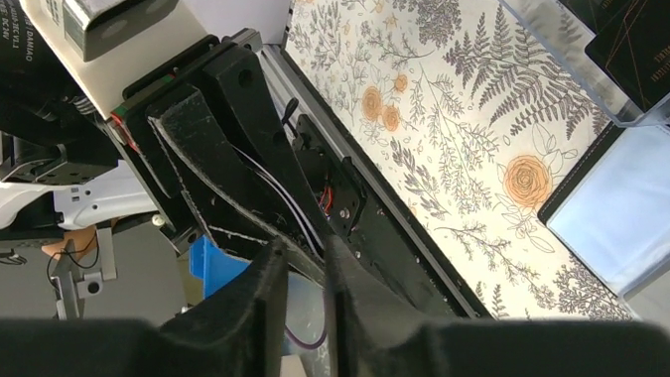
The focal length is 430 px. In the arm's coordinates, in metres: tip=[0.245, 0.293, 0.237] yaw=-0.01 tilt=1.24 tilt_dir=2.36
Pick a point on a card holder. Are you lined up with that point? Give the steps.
Card holder: at (634, 203)
Spot straight below the gripper: (659, 192)
Gap right in the image ≈ -0.012 m
Gap up in the image ≈ -0.008 m
Image right, in the arm's axes = (cos(yaw), sin(yaw)) = (cos(-0.01), sin(-0.01)) = (1.000, -0.010)
Image up, in the arm's axes = (-sin(yaw), cos(yaw)) = (0.010, 1.000)
Move = gap right * image right + gap up * image up = -0.012 * (1.000, -0.010) + (-0.008) * (0.010, 1.000) = (-0.012, -0.008) m
Target = tip + move = (0.245, 0.293) + (-0.012, -0.008) = (0.233, 0.285) m
Length of the move = sqrt((-0.012)^2 + (-0.008)^2) = 0.014 m
Lined up (within 0.02 m)? 0.014 < 0.02, so yes
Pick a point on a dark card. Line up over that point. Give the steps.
Dark card: at (657, 42)
Spot straight below the gripper: (659, 192)
Gap right in the image ≈ 0.007 m
Gap up in the image ≈ 0.079 m
Image right, in the arm's axes = (cos(yaw), sin(yaw)) = (cos(-0.01), sin(-0.01)) = (1.000, -0.010)
Image up, in the arm's axes = (-sin(yaw), cos(yaw)) = (0.010, 1.000)
Move = gap right * image right + gap up * image up = 0.007 * (1.000, -0.010) + 0.079 * (0.010, 1.000) = (0.008, 0.079) m
Target = tip + move = (0.245, 0.293) + (0.008, 0.079) = (0.253, 0.372) m
Length of the move = sqrt(0.008^2 + 0.079^2) = 0.079 m
Lined up already (within 0.02 m)? 0.079 >= 0.02, so no
